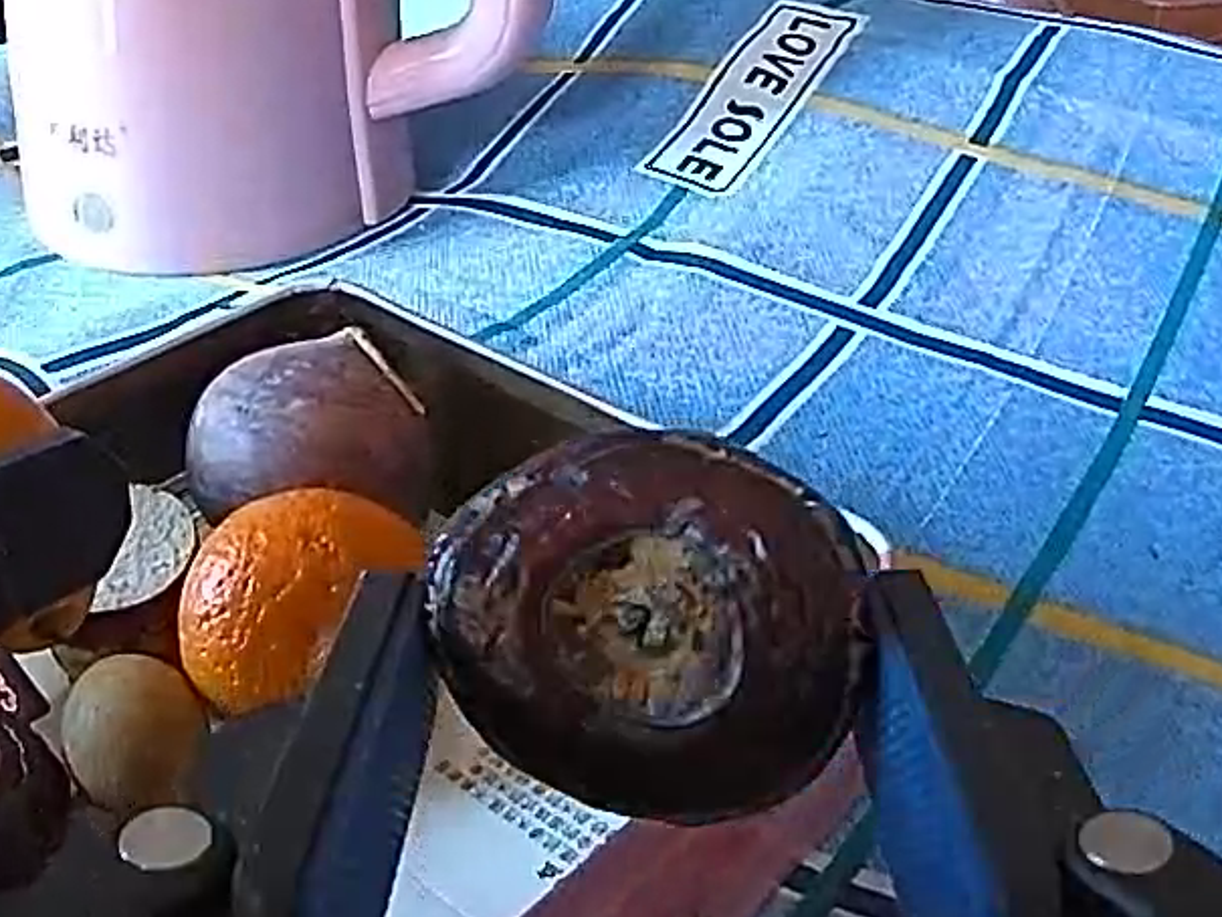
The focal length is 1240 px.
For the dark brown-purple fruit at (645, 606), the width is 39 mm.
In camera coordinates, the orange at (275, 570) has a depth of 185 mm.
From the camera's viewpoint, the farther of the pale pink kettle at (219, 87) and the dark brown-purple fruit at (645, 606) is the pale pink kettle.
